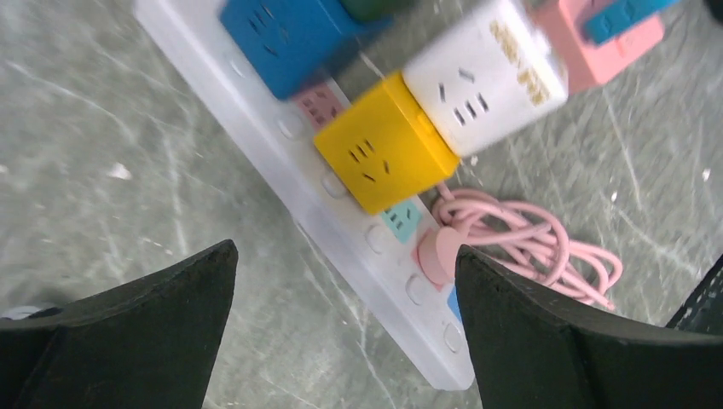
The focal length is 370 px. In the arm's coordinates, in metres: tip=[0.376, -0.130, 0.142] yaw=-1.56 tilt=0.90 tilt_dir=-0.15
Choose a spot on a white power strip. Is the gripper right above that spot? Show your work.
White power strip: at (367, 244)
Going straight down, the gripper lands at: (327, 236)
Gap right in the picture ≈ 0.025 m
Gap up in the picture ≈ -0.005 m
Picture right, in the arm's axes = (cos(yaw), sin(yaw)) = (cos(-1.56), sin(-1.56)) = (0.011, -1.000)
Picture up, in the arm's axes = (-sin(yaw), cos(yaw)) = (1.000, 0.011)
Move = gap right × picture right + gap up × picture up = 0.025 × (0.011, -1.000) + (-0.005) × (1.000, 0.011) = (-0.005, -0.025) m
Target = tip + move = (0.376, -0.130) + (-0.005, -0.025) = (0.371, -0.155) m
Length of the move = √((-0.005)² + (-0.025)²) = 0.025 m
Lined up (within 0.02 m)? 0.025 ≥ 0.02, so no
